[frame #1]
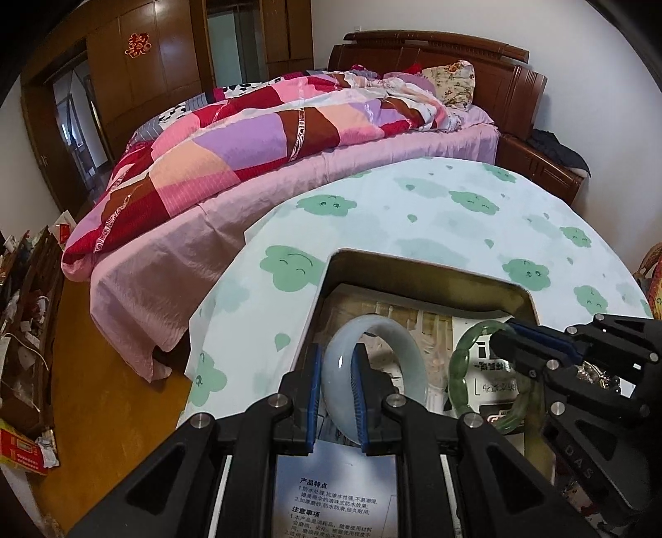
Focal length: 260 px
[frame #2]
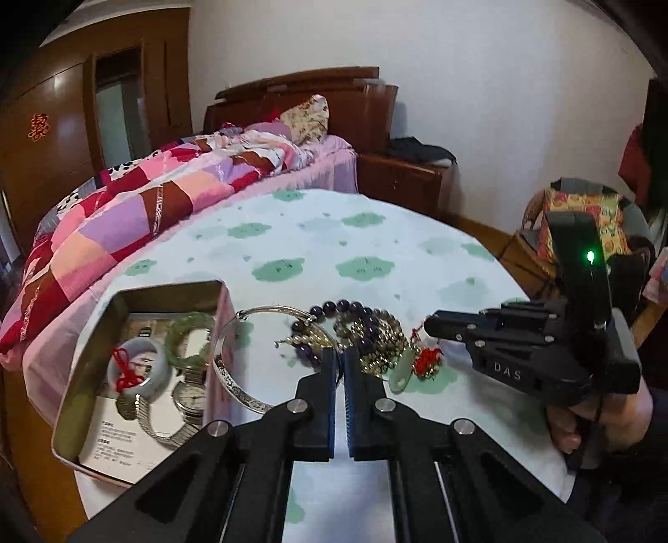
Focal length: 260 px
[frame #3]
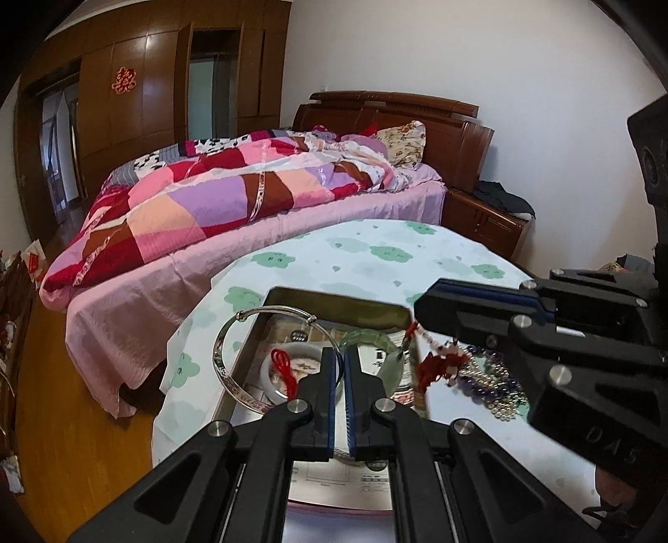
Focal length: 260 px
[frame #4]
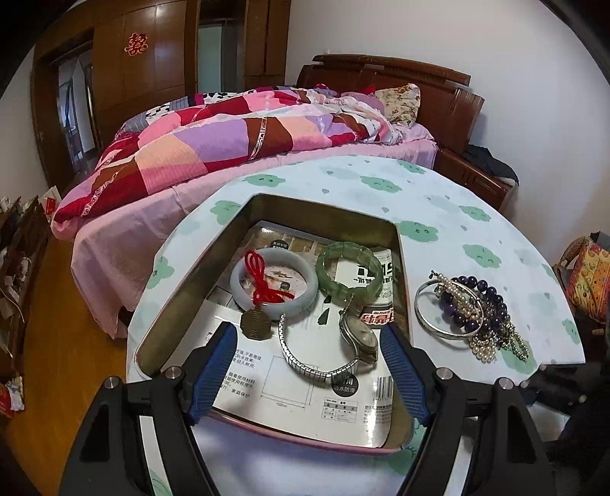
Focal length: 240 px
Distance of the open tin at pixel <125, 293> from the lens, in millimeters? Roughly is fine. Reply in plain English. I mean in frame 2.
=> I'd say 217 millimeters.
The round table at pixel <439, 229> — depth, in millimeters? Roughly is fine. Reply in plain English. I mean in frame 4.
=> Depth: 293 millimeters.
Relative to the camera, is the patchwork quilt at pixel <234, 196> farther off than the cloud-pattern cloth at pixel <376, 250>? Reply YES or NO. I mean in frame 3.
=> YES.
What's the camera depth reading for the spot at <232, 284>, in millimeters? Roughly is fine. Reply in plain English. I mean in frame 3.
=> Close to 322 millimeters.
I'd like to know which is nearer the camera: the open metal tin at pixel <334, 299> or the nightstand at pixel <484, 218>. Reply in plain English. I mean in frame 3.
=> The open metal tin, it seems.
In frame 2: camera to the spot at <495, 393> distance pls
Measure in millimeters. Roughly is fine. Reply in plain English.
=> 179 millimeters.
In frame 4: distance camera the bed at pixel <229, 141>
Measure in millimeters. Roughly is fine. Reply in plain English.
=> Roughly 690 millimeters.
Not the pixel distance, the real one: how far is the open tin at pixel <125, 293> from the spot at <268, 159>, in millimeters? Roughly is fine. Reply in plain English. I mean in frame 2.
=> ~1069 millimeters
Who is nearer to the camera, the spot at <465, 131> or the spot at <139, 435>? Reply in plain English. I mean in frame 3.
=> The spot at <139, 435> is closer.
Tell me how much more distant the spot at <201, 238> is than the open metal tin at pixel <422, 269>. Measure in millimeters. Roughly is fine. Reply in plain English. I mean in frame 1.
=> Approximately 408 millimeters.
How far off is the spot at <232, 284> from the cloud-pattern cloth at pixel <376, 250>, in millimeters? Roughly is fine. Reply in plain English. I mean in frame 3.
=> Looks like 234 millimeters.
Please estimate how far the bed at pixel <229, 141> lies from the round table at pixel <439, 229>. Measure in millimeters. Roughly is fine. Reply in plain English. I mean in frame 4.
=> Just about 702 millimeters.
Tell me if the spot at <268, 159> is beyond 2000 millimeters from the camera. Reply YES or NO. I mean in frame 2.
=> NO.
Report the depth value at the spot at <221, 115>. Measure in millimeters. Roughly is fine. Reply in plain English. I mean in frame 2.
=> Its depth is about 1950 millimeters.
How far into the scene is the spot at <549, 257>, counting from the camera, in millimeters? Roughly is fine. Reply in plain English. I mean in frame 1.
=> I'd say 222 millimeters.
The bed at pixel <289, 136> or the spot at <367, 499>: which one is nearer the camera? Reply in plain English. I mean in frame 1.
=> The spot at <367, 499> is nearer.
